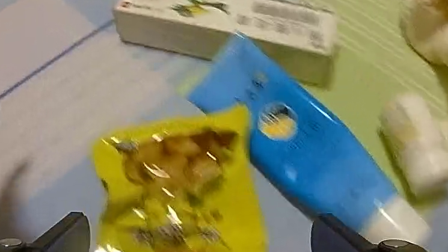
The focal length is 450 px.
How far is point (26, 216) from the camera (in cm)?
20.1
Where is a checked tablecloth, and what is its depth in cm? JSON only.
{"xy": [58, 34], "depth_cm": 27.2}
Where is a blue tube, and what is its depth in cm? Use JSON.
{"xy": [299, 142], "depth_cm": 20.3}
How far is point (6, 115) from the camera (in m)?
0.236
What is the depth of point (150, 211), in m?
0.187
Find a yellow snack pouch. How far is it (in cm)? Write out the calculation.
Location: (184, 215)
Edges: (100, 217), (263, 217)
Size in pixels = 263 - 100 = 163 px
True size: about 7.0 cm
Distance = focal length * true size / size in pixels = 450 * 7.0 / 163 = 19.3 cm
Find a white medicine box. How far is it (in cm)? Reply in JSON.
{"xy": [227, 22], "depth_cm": 23.6}
